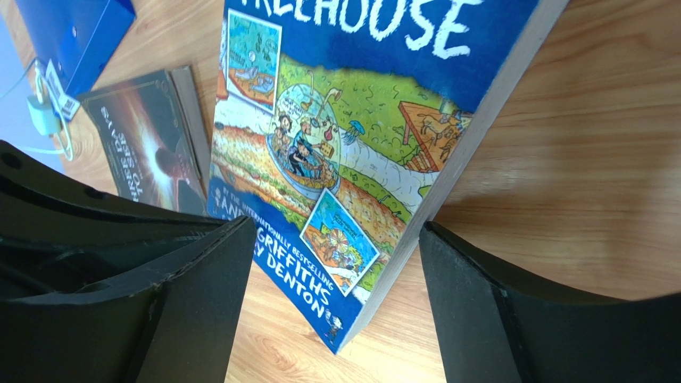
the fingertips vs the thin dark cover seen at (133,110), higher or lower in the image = Lower
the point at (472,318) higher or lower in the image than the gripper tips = Lower
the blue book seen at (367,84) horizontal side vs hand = Right
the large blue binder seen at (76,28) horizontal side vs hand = Left
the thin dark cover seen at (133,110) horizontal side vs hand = Left
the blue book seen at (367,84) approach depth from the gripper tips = 2.2 centimetres
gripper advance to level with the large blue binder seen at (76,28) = 24.2 centimetres
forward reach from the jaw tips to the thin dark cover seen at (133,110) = 15.4 centimetres
